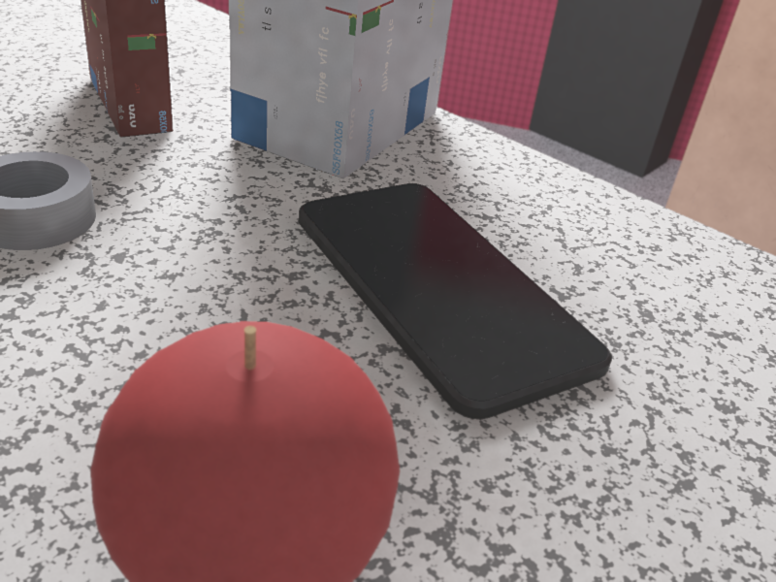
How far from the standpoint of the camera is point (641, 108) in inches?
93.82

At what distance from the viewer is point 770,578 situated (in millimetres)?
221

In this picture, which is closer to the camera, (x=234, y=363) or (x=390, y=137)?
(x=234, y=363)

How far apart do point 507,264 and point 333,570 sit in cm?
18.3

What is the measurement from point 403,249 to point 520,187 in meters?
0.10

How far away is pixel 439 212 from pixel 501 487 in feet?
0.49

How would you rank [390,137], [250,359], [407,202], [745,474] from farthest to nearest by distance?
1. [390,137]
2. [407,202]
3. [745,474]
4. [250,359]

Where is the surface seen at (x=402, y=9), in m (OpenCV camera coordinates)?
(0.007, -0.136, 0.374)

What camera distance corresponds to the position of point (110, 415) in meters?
0.17

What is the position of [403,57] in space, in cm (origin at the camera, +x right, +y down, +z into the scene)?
(0.8, -11.9, 39.5)

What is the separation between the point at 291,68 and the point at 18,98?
16.4 centimetres

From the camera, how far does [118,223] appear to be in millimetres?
333

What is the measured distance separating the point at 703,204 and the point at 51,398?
4.961 ft

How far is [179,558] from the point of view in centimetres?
15.6

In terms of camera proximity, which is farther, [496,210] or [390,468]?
[496,210]

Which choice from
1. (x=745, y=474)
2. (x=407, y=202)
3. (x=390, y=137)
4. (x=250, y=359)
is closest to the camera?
(x=250, y=359)

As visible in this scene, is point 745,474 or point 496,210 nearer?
point 745,474

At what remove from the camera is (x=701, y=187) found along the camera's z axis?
5.052 feet

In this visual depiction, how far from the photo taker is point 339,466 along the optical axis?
16.4cm

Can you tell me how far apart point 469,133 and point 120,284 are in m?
0.23

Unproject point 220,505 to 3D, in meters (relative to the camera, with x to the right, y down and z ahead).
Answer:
(-0.033, 0.043, 0.154)

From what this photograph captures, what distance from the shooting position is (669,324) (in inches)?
12.42

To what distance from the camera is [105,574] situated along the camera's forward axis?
0.20m
